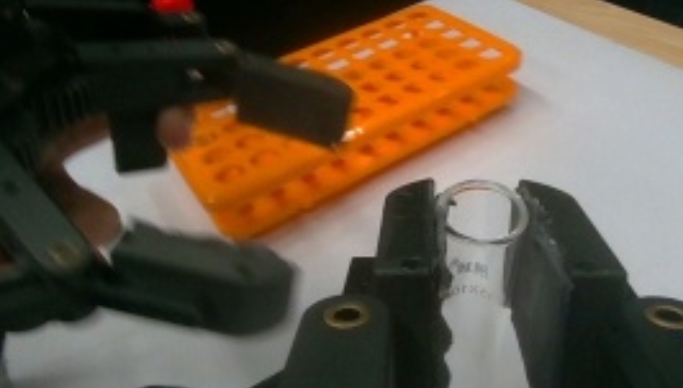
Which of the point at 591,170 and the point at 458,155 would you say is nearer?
the point at 591,170

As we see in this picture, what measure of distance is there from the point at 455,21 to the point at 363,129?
0.151 metres

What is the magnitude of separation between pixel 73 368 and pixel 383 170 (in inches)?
8.40

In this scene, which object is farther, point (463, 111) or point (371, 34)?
point (371, 34)

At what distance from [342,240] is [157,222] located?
0.130 meters

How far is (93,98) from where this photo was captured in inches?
7.20

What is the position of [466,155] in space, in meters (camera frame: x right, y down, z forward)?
(0.088, -0.027, 0.383)

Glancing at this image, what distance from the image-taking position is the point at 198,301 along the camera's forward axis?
0.403 feet

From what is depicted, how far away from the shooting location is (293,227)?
360mm

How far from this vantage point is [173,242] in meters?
0.127

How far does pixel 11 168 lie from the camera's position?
14.2 cm

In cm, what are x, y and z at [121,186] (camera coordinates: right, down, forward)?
(-15.6, -0.6, 42.7)

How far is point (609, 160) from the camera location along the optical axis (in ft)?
1.154

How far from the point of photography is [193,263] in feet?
0.399

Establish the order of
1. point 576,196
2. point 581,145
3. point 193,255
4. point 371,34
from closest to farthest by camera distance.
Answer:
1. point 193,255
2. point 576,196
3. point 581,145
4. point 371,34

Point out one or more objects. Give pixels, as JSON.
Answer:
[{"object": "clear glass test tube", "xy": [481, 278]}]

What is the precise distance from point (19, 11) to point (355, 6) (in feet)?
3.639

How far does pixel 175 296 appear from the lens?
12.4 centimetres
